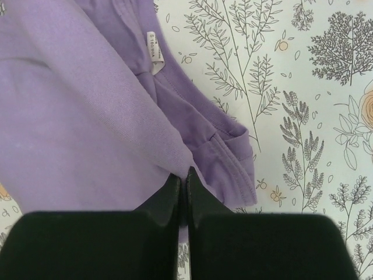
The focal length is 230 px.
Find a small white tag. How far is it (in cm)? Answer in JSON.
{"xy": [153, 46], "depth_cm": 20.0}
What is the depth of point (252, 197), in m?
0.20
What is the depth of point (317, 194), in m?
0.20
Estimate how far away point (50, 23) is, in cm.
13.3
